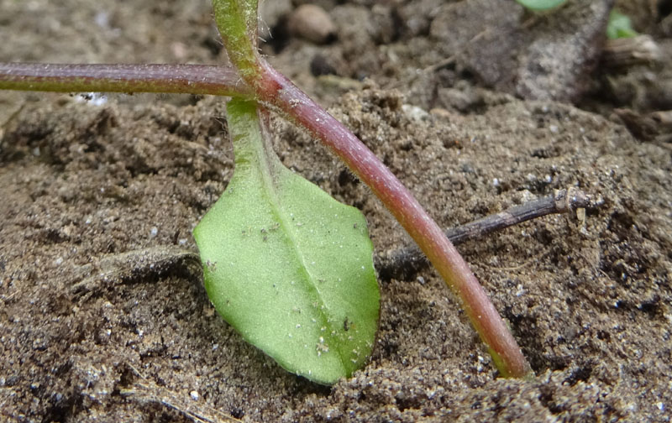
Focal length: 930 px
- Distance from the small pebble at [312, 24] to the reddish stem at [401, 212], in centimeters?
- About 3.7 centimeters, straight-line.
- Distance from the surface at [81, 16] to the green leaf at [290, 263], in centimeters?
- About 5.0 centimeters, straight-line.
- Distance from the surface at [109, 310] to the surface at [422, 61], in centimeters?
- About 4.1 centimeters, straight-line.
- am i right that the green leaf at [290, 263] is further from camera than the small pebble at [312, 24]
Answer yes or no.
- No
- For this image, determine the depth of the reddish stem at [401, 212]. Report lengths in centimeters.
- 6.6 centimeters from the camera.
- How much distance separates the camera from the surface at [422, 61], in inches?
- 3.6 inches, roughly.
